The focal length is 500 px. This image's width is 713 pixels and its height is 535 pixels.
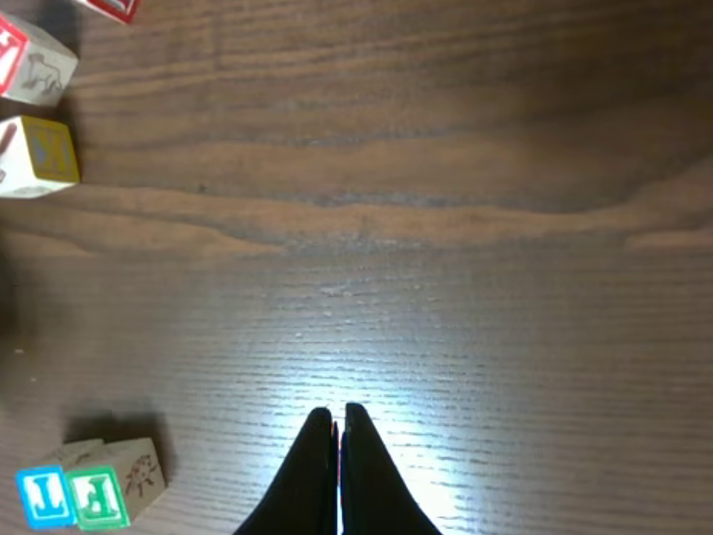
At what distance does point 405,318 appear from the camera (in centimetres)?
21.4

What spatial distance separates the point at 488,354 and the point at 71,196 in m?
0.215

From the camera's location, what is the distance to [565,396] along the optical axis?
0.669 ft

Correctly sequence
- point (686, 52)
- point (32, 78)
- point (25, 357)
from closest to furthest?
point (686, 52)
point (32, 78)
point (25, 357)

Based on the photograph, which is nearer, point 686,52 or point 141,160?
point 686,52

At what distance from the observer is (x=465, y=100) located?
200 millimetres

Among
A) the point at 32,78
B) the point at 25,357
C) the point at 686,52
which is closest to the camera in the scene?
the point at 686,52

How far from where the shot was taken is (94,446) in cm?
24.8

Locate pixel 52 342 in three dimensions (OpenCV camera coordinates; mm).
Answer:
(-162, 40, 256)

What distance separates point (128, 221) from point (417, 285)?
0.144 metres

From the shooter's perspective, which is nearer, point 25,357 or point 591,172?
point 591,172

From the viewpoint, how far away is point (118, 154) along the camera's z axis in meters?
0.236

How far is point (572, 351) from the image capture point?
0.661ft

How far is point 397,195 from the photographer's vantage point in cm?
21.0

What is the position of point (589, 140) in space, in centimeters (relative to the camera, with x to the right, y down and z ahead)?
(8.8, -4.8, 19.2)

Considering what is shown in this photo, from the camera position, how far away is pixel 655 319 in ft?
0.637

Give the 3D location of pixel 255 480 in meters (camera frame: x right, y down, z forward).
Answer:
(-0.049, 0.103, 0.238)

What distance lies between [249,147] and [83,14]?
10.9 cm

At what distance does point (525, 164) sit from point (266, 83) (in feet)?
0.377

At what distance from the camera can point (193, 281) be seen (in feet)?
0.769

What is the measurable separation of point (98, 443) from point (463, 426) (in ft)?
0.607

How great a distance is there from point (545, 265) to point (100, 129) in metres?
0.214

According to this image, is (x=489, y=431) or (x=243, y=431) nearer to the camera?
(x=489, y=431)
